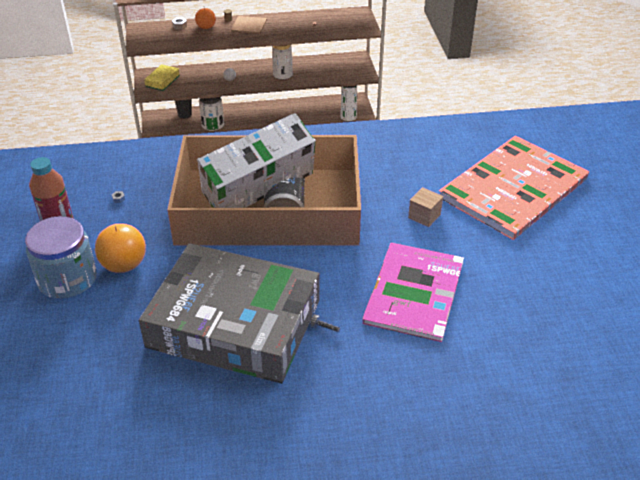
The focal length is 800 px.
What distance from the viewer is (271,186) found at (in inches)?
51.33

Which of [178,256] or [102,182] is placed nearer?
[178,256]

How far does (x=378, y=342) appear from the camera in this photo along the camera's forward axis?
3.760 ft

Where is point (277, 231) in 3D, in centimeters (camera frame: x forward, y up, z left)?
(127.6, 1.3, 6.7)

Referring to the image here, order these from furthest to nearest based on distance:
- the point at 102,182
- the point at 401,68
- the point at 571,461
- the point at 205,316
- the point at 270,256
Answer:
the point at 401,68 > the point at 102,182 > the point at 270,256 > the point at 205,316 > the point at 571,461

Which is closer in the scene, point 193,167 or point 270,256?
point 270,256

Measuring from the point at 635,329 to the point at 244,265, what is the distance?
0.574m

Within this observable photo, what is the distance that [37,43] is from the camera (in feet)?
11.720

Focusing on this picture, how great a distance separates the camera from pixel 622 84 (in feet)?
11.264

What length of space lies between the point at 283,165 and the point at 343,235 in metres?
0.146

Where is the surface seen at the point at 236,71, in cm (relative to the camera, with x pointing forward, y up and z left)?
(257.9, 54.0, 26.8)

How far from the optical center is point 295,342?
1.114m

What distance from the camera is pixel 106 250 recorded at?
3.952 feet

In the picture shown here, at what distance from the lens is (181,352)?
1117mm

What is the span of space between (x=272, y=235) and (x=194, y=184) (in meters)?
0.212

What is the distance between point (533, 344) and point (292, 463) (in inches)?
15.28

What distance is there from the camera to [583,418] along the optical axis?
1.050 m
